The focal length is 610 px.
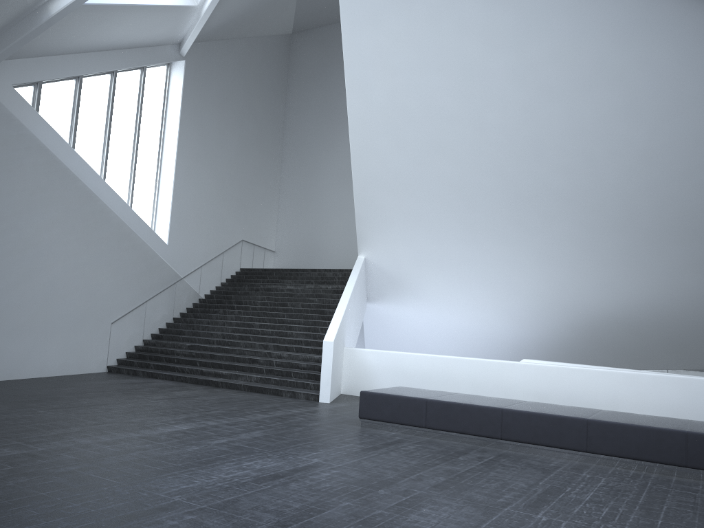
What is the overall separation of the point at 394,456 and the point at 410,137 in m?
8.33

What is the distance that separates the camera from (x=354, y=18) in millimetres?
12547

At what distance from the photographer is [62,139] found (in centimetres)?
1412

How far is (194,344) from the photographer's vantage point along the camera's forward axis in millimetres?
16419

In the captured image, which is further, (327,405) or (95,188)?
(95,188)

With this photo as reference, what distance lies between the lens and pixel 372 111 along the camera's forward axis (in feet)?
46.2

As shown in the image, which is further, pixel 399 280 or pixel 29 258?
pixel 399 280

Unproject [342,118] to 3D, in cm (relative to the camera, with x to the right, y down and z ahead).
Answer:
(-42, -618, 2593)

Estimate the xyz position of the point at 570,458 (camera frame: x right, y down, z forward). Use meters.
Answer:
(2.91, 2.58, 8.10)

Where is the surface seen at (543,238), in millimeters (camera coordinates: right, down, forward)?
(4371, -589, 13920)

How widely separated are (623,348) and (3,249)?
1430 cm

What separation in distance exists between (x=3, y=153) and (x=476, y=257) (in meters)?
11.0

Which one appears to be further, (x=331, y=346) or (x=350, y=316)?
(x=350, y=316)

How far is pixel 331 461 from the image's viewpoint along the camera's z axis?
23.3 ft

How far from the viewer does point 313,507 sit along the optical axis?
5277 mm

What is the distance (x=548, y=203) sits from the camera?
13138 mm

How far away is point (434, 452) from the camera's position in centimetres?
806

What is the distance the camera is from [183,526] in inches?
180

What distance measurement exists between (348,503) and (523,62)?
28.7 feet

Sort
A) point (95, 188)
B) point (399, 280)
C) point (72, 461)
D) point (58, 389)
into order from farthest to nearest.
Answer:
point (399, 280) > point (95, 188) > point (58, 389) > point (72, 461)

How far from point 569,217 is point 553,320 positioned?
143 inches

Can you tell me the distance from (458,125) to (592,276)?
467cm

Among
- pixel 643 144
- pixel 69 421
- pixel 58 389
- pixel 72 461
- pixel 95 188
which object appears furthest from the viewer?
pixel 95 188
